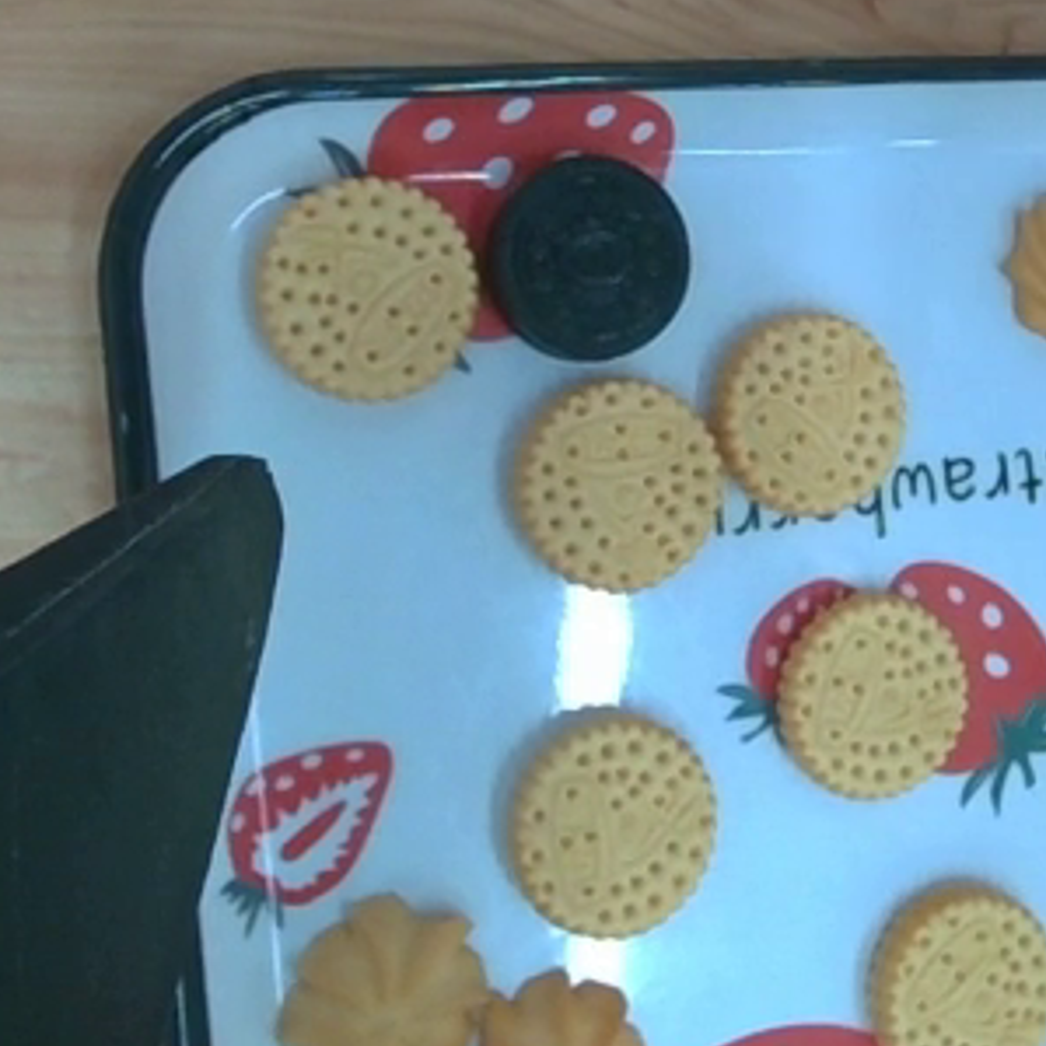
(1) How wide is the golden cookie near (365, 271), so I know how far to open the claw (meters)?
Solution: 0.046
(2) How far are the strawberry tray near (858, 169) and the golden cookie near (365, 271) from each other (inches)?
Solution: 5.0
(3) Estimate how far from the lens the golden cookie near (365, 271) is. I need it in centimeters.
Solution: 32.2
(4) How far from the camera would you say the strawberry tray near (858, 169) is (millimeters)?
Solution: 374
